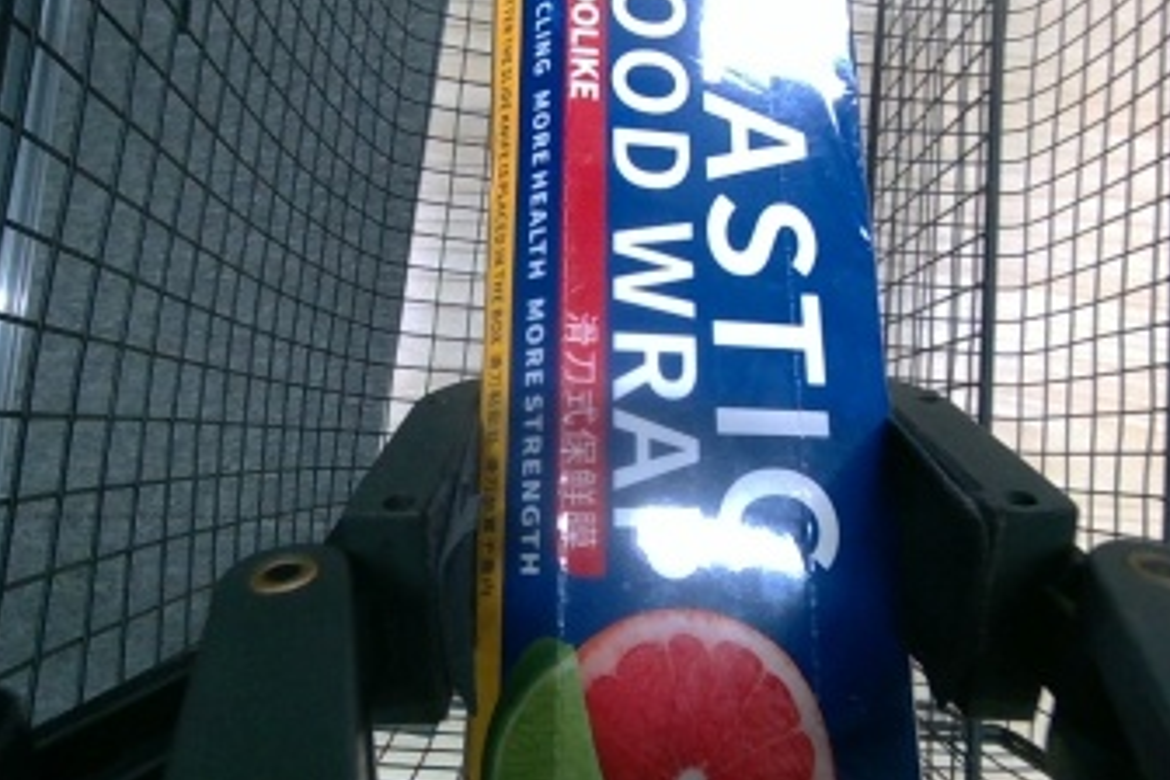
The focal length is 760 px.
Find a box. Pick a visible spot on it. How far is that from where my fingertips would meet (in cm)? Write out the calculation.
Where the fingertips would meet: at (667, 437), depth ~ 11.4 cm
Box: at (691, 656), depth ~ 7.8 cm
Forward = object depth - fingertip depth = 7.8 - 11.4 = -3.6 cm
Right of the fingertips ~ 0.0 cm
Down from the fingertips ~ 2.1 cm
Straight-line distance = sqrt(forward**2 + right**2 + down**2) = sqrt((-3.6)**2 + 0.0**2 + 2.1**2) = 4.2 cm
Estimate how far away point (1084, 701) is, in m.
0.068
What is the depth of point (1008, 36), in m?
0.343
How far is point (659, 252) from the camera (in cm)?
8.9
